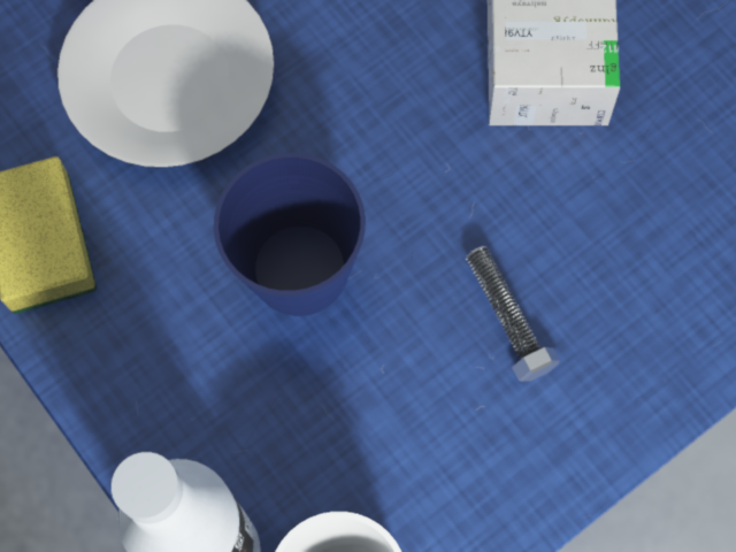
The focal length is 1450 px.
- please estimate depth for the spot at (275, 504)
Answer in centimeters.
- 88.5 cm
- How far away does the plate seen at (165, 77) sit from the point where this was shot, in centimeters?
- 97.3 cm
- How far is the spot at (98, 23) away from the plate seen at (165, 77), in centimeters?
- 5.8 cm
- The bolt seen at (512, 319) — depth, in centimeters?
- 89.9 cm
